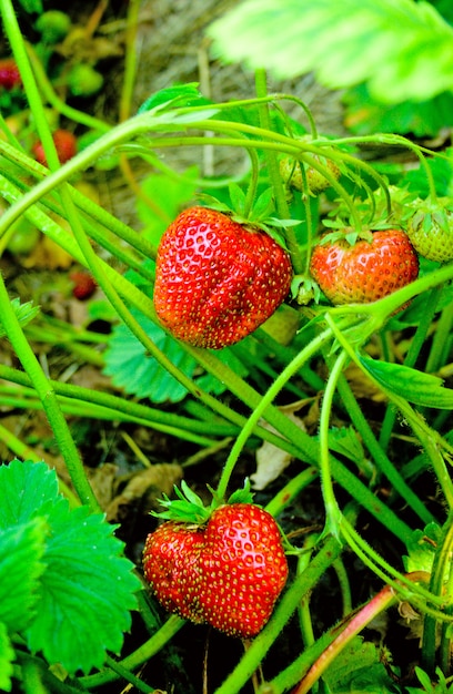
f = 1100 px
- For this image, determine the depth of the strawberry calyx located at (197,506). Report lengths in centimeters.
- It's roughly 29 cm from the lens.
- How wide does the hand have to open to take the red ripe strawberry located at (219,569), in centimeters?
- Looks like 4 cm.
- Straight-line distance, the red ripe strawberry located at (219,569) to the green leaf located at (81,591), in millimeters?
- They're about 39 mm apart.
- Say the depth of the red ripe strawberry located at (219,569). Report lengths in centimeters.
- I'd say 28 cm.
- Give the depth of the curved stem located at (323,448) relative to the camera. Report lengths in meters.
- The camera is 0.26 m from the curved stem located at (323,448).
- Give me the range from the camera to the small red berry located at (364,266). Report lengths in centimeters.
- Somewhere near 28 cm.
